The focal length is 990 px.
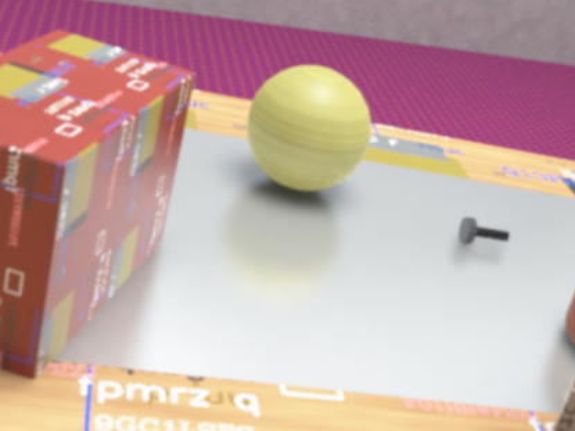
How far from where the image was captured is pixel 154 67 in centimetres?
41.4

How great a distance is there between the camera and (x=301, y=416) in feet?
1.177

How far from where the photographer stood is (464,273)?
497 millimetres

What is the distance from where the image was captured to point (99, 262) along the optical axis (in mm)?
373

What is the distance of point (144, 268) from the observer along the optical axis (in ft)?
1.409

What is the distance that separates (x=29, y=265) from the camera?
32.7 cm

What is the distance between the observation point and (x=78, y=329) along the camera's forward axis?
0.374 metres

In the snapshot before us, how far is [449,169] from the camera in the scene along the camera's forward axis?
0.631 metres
